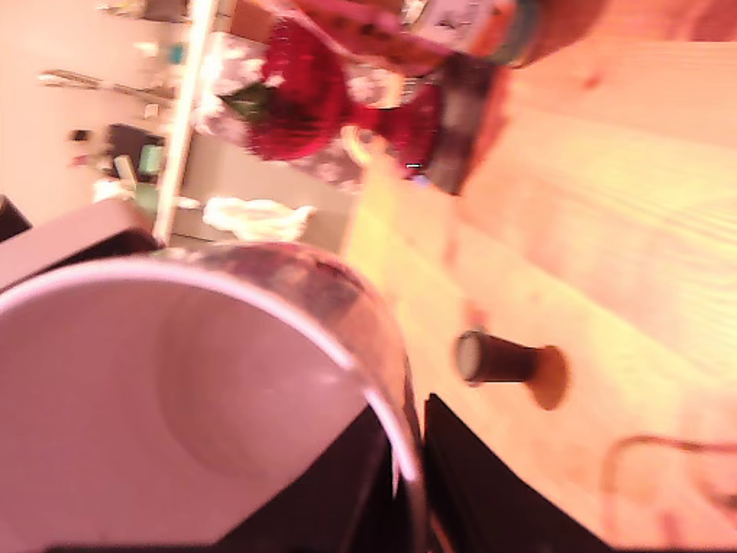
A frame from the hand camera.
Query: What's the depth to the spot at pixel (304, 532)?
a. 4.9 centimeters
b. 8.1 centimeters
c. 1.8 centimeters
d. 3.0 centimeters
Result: b
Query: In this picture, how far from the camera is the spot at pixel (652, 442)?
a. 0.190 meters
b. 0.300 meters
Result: b
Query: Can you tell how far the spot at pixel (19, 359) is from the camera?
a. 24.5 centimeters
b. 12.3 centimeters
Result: b
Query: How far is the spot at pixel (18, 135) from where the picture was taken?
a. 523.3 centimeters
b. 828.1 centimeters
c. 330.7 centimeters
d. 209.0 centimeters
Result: d
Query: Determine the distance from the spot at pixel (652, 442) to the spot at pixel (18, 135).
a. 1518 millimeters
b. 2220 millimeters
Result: b
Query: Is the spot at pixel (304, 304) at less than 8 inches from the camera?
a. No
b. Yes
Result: b
